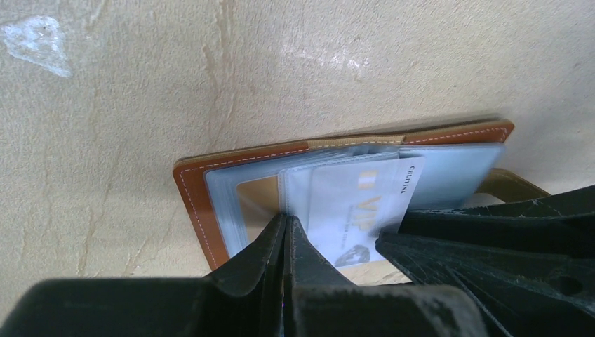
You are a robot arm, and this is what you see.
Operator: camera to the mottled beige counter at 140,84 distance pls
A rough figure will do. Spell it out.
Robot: Ten centimetres
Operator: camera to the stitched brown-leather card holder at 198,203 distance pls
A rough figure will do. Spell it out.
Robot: Thirteen centimetres
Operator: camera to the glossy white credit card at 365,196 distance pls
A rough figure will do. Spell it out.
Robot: Fifteen centimetres
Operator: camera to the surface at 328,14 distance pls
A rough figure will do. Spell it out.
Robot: Ten centimetres
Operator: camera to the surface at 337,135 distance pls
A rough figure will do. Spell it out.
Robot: Thirteen centimetres
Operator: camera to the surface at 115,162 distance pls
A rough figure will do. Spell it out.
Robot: Twelve centimetres
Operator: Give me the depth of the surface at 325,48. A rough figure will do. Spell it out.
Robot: Eleven centimetres
